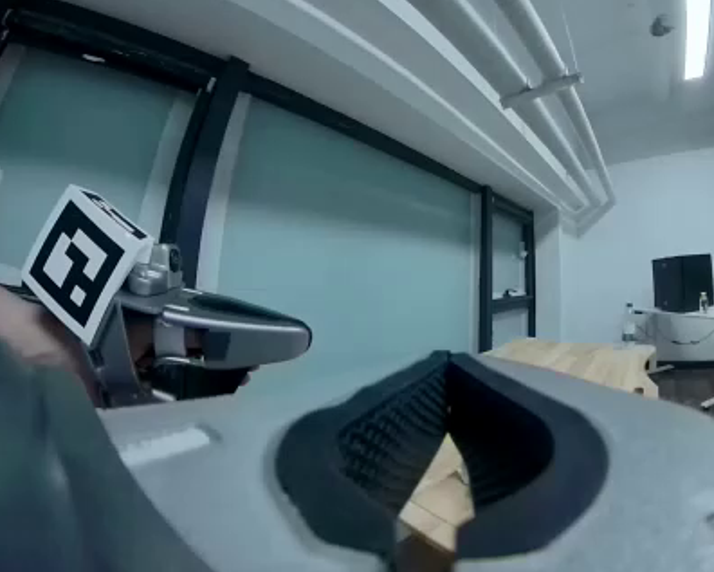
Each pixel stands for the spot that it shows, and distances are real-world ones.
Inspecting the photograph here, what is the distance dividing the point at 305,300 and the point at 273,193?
0.445m

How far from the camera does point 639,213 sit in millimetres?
1976

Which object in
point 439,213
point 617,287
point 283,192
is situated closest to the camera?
point 283,192

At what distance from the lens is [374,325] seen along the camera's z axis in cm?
139.2

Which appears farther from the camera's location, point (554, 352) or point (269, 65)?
point (554, 352)

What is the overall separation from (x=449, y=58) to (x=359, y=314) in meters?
1.229

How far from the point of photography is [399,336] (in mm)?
1487

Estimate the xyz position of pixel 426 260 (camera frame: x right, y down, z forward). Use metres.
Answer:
(0.400, -0.141, 1.574)

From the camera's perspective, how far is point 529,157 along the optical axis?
1.579 meters

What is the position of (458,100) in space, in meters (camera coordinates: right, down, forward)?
(0.462, -0.915, 1.081)

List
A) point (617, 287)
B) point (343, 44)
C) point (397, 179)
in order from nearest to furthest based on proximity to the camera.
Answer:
1. point (343, 44)
2. point (397, 179)
3. point (617, 287)

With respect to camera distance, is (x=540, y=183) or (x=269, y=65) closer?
(x=269, y=65)

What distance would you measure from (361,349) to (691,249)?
3.480m

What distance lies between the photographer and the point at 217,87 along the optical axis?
0.781 m

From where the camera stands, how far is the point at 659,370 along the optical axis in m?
1.834

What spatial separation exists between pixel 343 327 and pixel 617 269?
316.4 centimetres

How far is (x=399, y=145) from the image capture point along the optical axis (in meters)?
1.301

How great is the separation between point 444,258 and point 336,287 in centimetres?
77.0

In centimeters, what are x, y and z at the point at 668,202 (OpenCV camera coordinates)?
(339.0, -73.9, 166.9)

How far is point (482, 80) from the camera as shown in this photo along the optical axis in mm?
995

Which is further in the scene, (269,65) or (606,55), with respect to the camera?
(606,55)

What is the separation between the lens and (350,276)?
130.3cm

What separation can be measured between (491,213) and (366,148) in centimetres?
109.1
